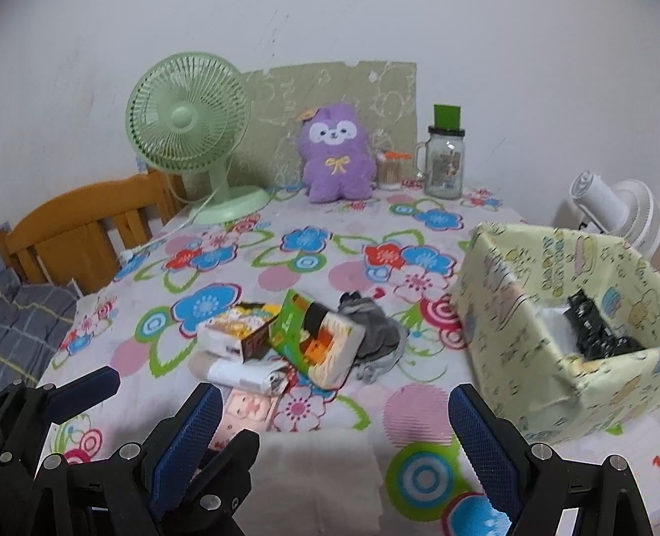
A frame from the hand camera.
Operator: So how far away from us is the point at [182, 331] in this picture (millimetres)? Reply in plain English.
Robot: The camera sees the point at [182, 331] at a depth of 295 millimetres.
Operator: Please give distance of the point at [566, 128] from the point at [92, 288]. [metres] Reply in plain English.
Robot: Measured in 3D, the distance from the point at [566, 128] to the point at [92, 288] is 1.48 metres.
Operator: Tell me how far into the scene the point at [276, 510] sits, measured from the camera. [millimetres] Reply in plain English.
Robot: In camera coordinates, the point at [276, 510] has a depth of 129 millimetres.
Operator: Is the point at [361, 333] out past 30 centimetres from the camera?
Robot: nope
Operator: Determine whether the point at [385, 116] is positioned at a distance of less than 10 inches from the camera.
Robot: nope
